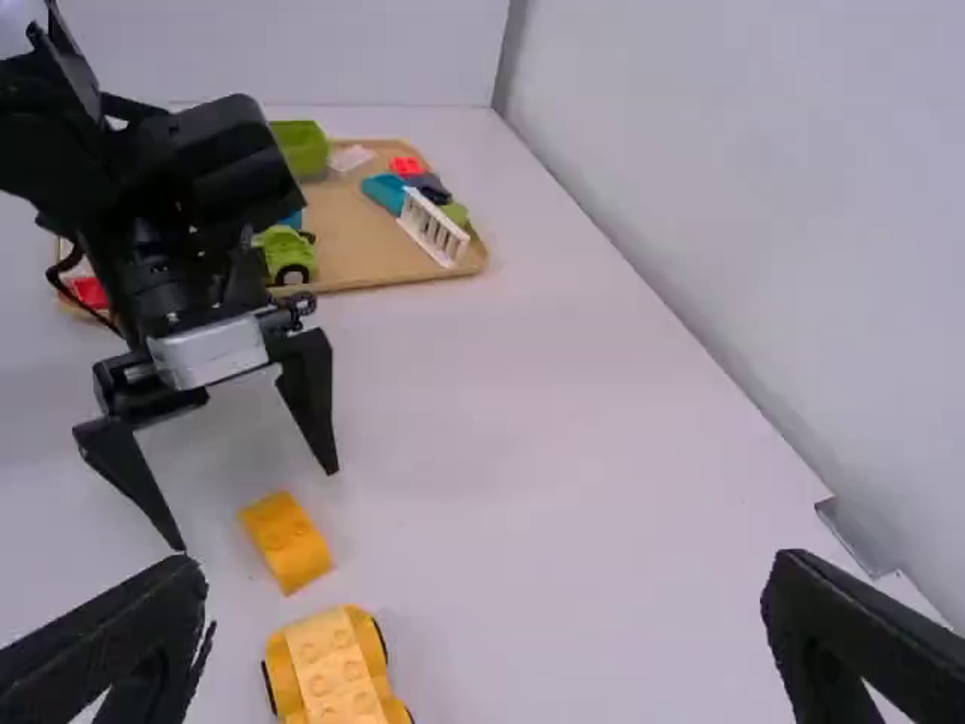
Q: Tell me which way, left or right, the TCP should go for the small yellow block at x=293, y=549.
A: left
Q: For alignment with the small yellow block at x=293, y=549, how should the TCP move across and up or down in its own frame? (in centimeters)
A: 11.2 left and 16.9 down
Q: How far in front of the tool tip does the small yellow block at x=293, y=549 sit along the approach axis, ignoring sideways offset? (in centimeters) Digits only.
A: 18.9
